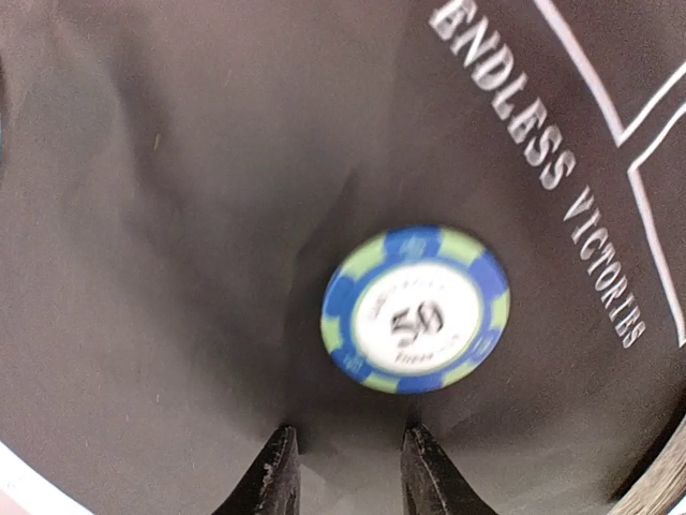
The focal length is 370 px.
[INFO] the surface at (x=567, y=415) depth: 8.9cm
[INFO] the surface at (x=432, y=477) depth estimate: 6.6cm
[INFO] the surface at (x=608, y=196) distance to camera: 6.5cm
[INFO] sensor-to-surface at (x=385, y=157) distance: 6.4cm
[INFO] estimated depth of the surface at (x=481, y=190): 6.6cm
